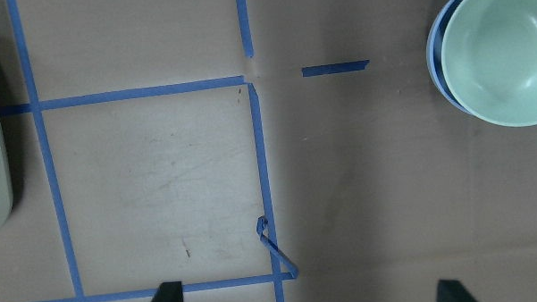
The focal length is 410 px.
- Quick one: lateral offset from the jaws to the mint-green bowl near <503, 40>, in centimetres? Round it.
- right: 22 centimetres
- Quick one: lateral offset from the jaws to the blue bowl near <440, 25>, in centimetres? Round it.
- right: 14 centimetres
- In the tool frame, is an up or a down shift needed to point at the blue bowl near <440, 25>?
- up
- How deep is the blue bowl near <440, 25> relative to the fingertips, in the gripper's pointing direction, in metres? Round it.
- roughly 0.25 metres
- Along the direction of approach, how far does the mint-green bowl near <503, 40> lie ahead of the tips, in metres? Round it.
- roughly 0.29 metres
